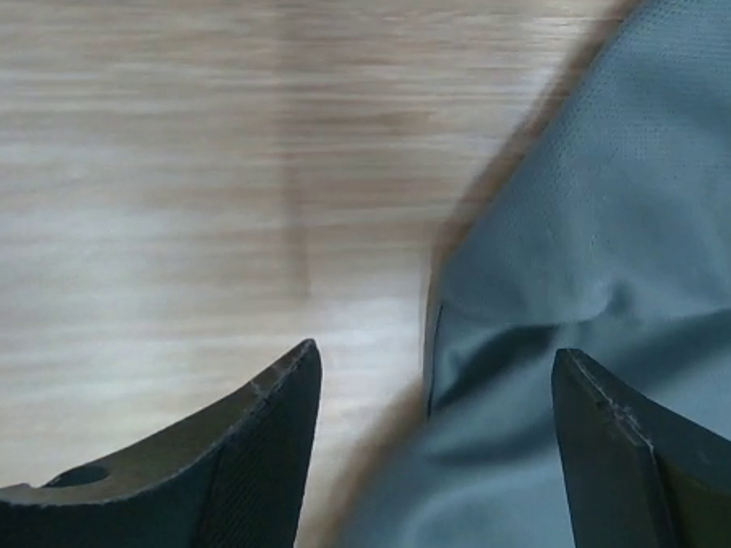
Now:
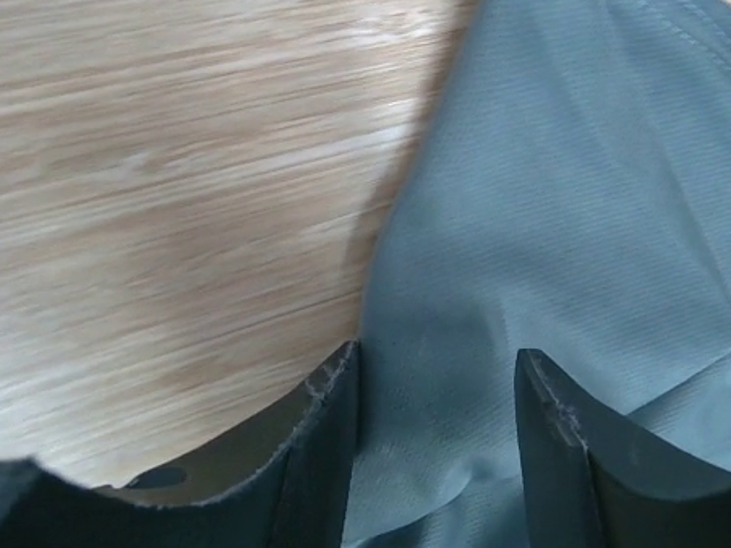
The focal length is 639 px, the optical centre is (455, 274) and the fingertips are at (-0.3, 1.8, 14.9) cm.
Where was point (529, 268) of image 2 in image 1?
[725, 125]
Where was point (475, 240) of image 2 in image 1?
[684, 80]
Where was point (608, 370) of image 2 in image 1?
out of view
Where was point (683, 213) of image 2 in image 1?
out of view
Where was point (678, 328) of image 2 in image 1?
out of view
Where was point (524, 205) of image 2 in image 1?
out of view
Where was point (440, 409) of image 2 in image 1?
[606, 222]
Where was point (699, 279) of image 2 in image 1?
out of view
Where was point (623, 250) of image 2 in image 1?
out of view
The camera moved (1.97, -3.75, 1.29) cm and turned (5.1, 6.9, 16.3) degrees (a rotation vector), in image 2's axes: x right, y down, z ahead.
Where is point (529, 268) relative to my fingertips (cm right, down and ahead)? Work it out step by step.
Same point in image 1: (725, 125)
Lens distortion: small
Corrected for the turn = (725, 125) rotated by (-5.1, -6.9, -16.3) degrees = (594, 133)
Shift in y = 133 − 268 = -135 px
Pixels from centre = 133 − 274 = -141 px
Depth = (focal length × move down − pixels from centre × move ahead) / shift = (639 × (-3.75) − (-141) × 1.29) / (-135) = (-2396.25 − (-181.89)) / (-135) = -2214.36 / (-135) = 16.4 cm
Right of the camera = (x − centre x) × depth / focal length = (529 − 455) × 16.4 / 639 = 1.9 cm
Down from the camera = (y − centre y) × depth / focal length = (268 − 274) × 16.4 / 639 = -0.2 cm
Offset = (right, down, depth) − fingertips = (1.9, -0.2, 16.4) − (-0.3, 1.8, 14.9) = (2.2, -2.0, 1.5) cm
Between the fingers? no
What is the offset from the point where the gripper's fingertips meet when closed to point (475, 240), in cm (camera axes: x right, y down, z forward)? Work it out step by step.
Same point in image 1: (684, 80)
Lens distortion: small
Corrected for the turn = (684, 80) rotated by (-5.1, -6.9, -16.3) degrees = (545, 102)
Shift in y = 102 − 240 = -138 px
Pixels from centre = 102 − 274 = -172 px
Depth = (focal length × move down − pixels from centre × move ahead) / shift = (639 × (-3.75) − (-172) × 1.29) / (-138) = (-2396.25 − (-221.88)) / (-138) = -2174.37 / (-138) = 15.8 cm
Right of the camera = (x − centre x) × depth / focal length = (475 − 455) × 15.8 / 639 = 0.5 cm
Down from the camera = (y − centre y) × depth / focal length = (240 − 274) × 15.8 / 639 = -0.8 cm
Offset = (right, down, depth) − fingertips = (0.5, -0.8, 15.8) − (-0.3, 1.8, 14.9) = (0.8, -2.6, 0.9) cm
Between the fingers? no
